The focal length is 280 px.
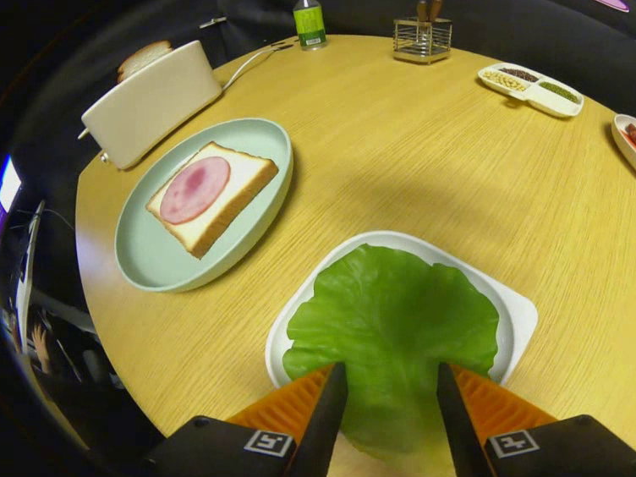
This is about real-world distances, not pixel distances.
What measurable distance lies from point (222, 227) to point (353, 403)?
0.606 ft

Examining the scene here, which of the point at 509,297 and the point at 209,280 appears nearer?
the point at 509,297

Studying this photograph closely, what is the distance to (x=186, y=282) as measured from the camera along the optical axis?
0.192 m

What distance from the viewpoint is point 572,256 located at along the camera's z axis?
150 mm

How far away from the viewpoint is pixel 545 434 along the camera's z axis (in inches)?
1.63

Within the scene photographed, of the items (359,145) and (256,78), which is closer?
(359,145)

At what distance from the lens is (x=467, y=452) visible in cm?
5.7

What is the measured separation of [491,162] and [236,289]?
0.263 m

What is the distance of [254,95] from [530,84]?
44.0 centimetres

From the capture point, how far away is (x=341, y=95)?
1.119 ft

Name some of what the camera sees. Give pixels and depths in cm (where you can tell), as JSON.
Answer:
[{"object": "wire holder", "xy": [423, 37]}, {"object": "cream toaster", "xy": [151, 106]}, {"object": "green-labelled bottle", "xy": [309, 21]}, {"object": "big green lettuce leaf", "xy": [392, 317], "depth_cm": 14.9}, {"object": "white tray", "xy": [520, 317], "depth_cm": 13.6}, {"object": "pale green plate", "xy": [164, 265], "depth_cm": 23.9}]

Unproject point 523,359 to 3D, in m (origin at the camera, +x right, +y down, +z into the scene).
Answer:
(0.129, 0.092, 0.128)

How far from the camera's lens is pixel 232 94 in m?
0.446

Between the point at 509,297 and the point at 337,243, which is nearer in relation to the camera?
the point at 509,297

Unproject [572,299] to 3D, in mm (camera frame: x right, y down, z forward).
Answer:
(182, 50, 134)

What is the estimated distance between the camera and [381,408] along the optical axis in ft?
0.403

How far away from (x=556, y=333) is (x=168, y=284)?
31.4cm

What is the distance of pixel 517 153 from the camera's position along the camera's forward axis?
0.708ft
